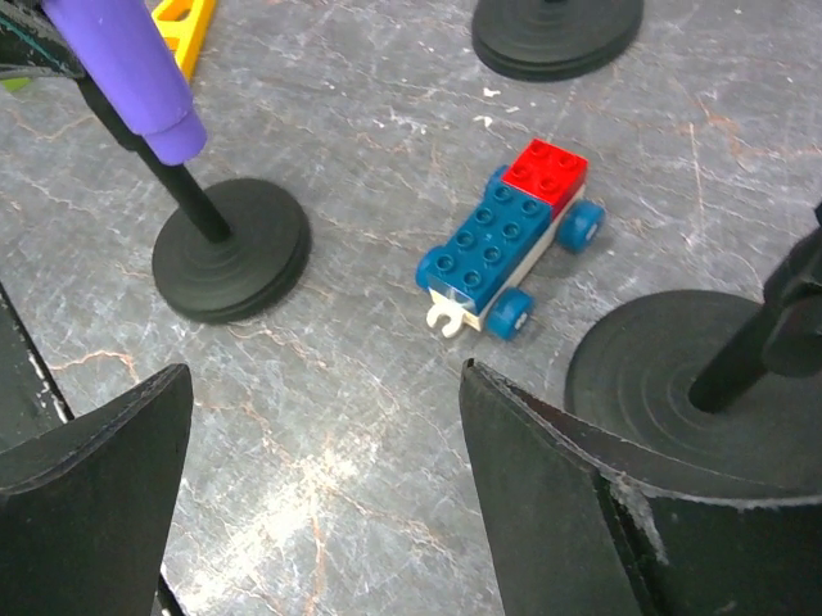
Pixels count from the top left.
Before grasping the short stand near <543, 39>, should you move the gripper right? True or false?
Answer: true
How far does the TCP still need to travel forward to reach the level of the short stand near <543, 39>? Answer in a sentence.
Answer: The short stand near <543, 39> lies ahead of the gripper tips, along the gripper axis, by 11.1 inches.
